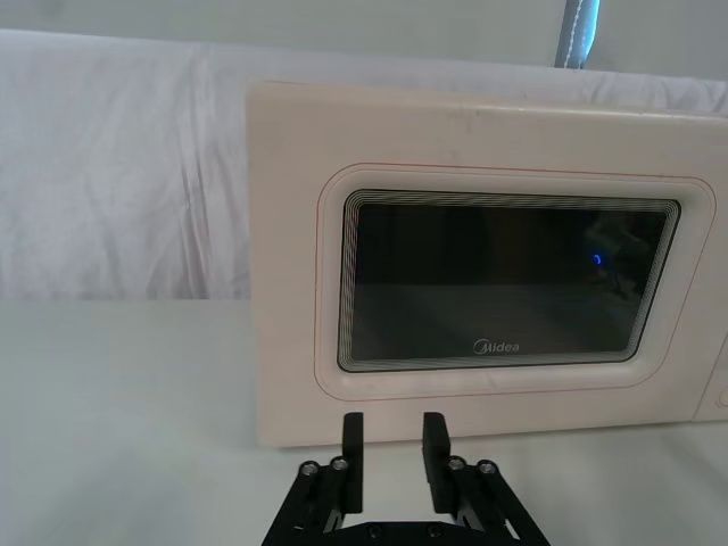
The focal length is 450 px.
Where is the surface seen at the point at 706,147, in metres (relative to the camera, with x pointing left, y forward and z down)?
(-0.211, 0.278, -0.079)

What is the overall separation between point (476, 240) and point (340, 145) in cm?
10.5

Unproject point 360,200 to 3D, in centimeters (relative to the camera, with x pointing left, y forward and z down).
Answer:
(0.4, 25.7, -4.2)

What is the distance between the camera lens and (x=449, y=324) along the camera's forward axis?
307 mm

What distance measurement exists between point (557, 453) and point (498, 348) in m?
0.102

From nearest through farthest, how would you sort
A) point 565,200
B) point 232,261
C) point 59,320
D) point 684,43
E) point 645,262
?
point 565,200 < point 645,262 < point 59,320 < point 232,261 < point 684,43

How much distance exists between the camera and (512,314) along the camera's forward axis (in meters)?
0.312

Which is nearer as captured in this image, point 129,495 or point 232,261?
point 129,495

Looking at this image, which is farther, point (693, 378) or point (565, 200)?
point (693, 378)

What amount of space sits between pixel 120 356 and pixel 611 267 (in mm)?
443

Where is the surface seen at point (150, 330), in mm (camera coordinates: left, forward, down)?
(239, 496, 62)

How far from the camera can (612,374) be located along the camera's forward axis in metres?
0.341

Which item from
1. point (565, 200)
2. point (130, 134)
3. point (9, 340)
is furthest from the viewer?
point (130, 134)

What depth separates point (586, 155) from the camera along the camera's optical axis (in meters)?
0.266

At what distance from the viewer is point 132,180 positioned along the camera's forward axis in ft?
1.895

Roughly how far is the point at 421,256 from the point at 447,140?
0.072 metres

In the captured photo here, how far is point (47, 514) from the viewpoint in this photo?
0.919 ft

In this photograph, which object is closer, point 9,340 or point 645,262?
point 645,262

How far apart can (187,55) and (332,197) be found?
416mm

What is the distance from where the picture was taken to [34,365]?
422mm

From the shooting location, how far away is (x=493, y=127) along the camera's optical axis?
25.0cm

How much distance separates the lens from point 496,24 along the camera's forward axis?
2.629 ft

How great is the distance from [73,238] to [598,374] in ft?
2.071
